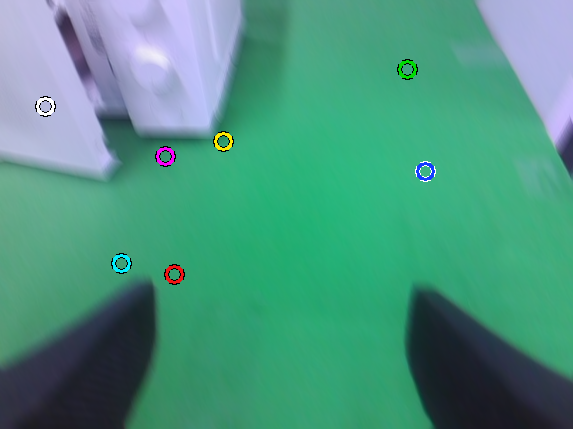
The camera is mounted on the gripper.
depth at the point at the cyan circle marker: 42.5 centimeters
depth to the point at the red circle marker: 41.5 centimeters
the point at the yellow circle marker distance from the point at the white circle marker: 18.7 centimeters
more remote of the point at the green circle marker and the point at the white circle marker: the point at the green circle marker
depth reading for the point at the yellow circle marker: 53.4 centimeters
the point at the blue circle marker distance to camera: 49.7 centimeters
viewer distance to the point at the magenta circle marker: 51.9 centimeters
